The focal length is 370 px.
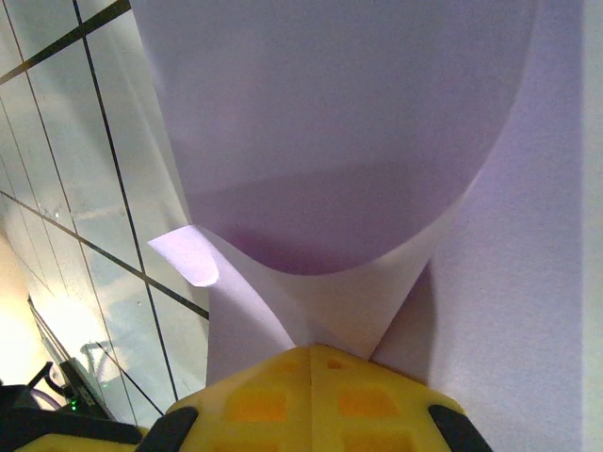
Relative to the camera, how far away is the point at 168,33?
0.096 m

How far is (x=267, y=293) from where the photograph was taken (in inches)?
3.86

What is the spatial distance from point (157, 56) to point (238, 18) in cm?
3.8

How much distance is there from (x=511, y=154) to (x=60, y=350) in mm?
612

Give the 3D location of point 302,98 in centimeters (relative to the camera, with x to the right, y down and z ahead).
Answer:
(0.0, -2.5, 7.1)

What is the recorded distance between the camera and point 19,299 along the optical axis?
61.5 centimetres

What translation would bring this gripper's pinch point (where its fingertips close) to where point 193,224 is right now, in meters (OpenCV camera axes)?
(-0.033, -0.036, 0.016)

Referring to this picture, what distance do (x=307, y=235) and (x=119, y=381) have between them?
0.895 feet

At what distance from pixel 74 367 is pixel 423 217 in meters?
0.527

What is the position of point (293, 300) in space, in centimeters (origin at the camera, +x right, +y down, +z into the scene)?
(-0.2, 1.7, 9.1)

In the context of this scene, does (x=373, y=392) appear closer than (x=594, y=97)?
No

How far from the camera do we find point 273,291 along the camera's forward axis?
0.313ft

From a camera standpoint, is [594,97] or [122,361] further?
[122,361]

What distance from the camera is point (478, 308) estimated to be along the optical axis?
5.9cm

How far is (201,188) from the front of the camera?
0.351 ft

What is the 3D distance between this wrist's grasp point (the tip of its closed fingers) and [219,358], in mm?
52

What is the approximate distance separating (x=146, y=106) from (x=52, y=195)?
18.1 cm

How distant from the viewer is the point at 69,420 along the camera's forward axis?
109 millimetres

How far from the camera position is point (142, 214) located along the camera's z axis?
0.146 meters

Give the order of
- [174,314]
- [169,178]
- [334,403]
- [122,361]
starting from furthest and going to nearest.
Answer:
1. [122,361]
2. [174,314]
3. [169,178]
4. [334,403]

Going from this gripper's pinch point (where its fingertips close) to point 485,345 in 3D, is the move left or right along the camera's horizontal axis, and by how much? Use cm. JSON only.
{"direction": "right", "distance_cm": 2.8}

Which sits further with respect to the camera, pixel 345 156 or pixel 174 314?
pixel 174 314

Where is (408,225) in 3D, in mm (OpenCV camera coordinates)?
(18, -1, 62)

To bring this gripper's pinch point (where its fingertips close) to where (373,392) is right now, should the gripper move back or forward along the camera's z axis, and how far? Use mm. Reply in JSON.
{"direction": "back", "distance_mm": 24}

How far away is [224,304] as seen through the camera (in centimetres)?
11.6

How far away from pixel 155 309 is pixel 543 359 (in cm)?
15.6

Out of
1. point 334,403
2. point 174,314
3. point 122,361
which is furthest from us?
point 122,361
